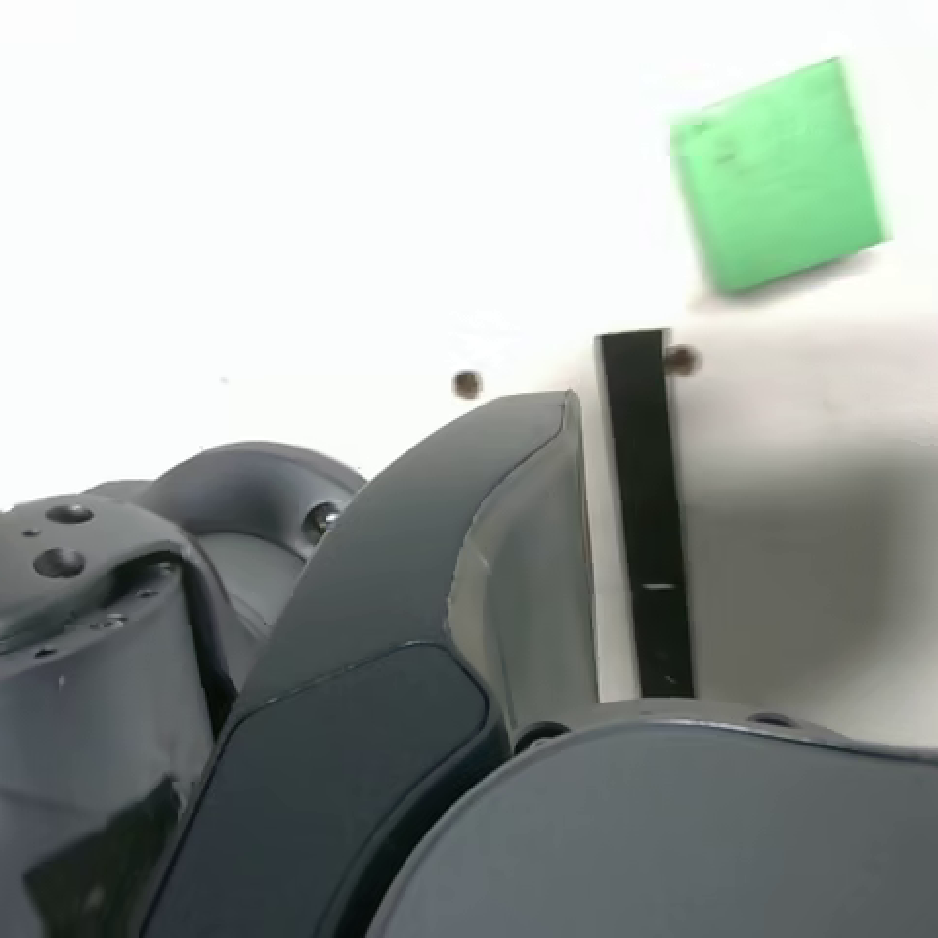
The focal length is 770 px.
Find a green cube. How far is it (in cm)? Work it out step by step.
Position in the image: (778, 174)
Edge pixels: (749, 90), (806, 271)
Span in pixels = √((806 - 749)² + (271 - 90)²) = 190 px
True span ≈ 4.0 cm
Depth = focal length · true span / span in pixels = 770 · 4.0 / 190 = 16.2 cm
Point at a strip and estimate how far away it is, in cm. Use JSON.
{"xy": [645, 514], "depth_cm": 23.6}
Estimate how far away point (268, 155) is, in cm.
21.4
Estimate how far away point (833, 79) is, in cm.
15.8
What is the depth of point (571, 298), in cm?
21.8
